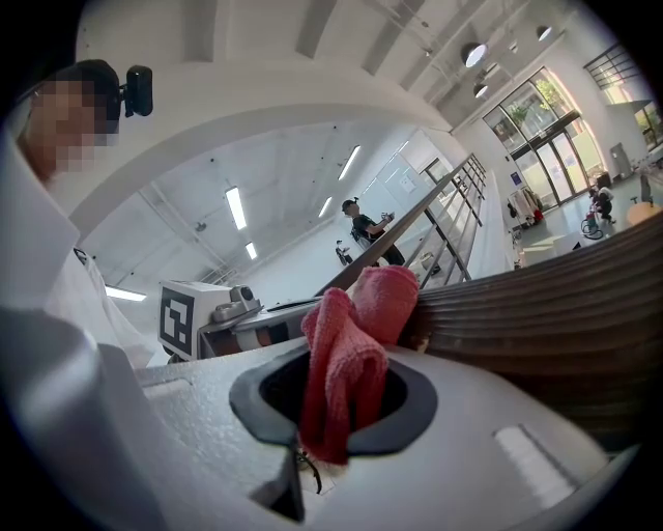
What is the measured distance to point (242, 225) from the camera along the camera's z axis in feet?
9.147

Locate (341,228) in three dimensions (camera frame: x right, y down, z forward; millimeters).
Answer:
(166, -1328, 6553)

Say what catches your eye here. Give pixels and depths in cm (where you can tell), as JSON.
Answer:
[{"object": "cloth", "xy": [347, 363], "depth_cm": 7.0}, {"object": "grooved rail", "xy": [559, 311]}]

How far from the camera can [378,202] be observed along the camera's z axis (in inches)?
199.59

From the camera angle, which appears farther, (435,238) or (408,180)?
(408,180)

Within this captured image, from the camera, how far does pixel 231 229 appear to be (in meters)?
3.814

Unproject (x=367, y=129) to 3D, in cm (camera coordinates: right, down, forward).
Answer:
(87.5, -385.2, 378.2)

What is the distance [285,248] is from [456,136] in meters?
7.805

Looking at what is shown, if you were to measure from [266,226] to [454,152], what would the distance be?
6282 mm

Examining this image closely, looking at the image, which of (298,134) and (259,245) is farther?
(259,245)

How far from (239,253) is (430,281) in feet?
18.146

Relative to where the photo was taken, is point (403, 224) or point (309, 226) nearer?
point (403, 224)

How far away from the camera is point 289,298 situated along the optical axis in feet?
16.595

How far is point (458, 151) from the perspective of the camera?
353.9 centimetres

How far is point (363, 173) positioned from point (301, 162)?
226.8cm

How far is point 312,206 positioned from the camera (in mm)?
6217

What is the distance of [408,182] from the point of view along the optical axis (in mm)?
3993

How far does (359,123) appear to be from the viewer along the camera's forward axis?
3.450 m
